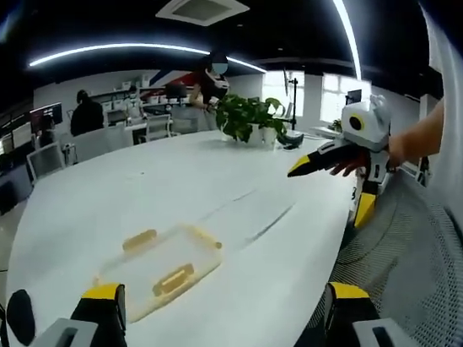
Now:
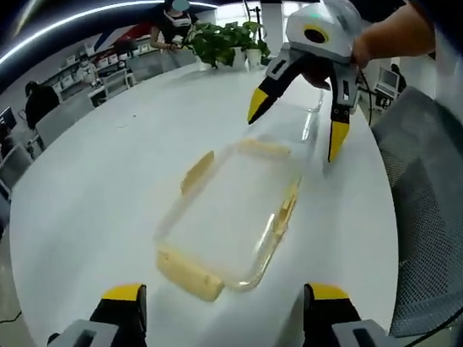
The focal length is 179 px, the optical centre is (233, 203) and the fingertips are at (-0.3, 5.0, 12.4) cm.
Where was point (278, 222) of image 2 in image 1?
[161, 293]
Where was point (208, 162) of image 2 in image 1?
[149, 236]
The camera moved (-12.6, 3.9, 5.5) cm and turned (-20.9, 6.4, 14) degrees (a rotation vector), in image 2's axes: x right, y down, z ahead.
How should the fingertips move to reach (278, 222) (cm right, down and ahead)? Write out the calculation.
In image 1: (161, 293)
Lens distortion: too large to triangulate
Depth by eye: about 14.9 cm
Right of the camera = (x - centre x) * depth / focal length = (278 - 233) * 14.9 / 179 = 3.7 cm
Down from the camera = (y - centre y) * depth / focal length = (222 - 203) * 14.9 / 179 = 1.6 cm
From the fingertips = (right, down, depth) - fingertips = (3.7, 1.6, 14.9) - (-0.3, 5.0, 12.4) = (4.0, -3.4, 2.5) cm
If I closed now, would that point be between the fingertips? no
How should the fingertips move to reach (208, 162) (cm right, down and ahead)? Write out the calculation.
In image 1: (149, 236)
Lens distortion: too large to triangulate
Depth by eye: about 20.1 cm
Right of the camera = (x - centre x) * depth / focal length = (208 - 233) * 20.1 / 179 = -2.8 cm
Down from the camera = (y - centre y) * depth / focal length = (162 - 203) * 20.1 / 179 = -4.6 cm
From the fingertips = (right, down, depth) - fingertips = (-2.8, -4.6, 20.1) - (-0.3, 5.0, 12.4) = (-2.5, -9.6, 7.7) cm
If I closed now, would that point be between the fingertips? no
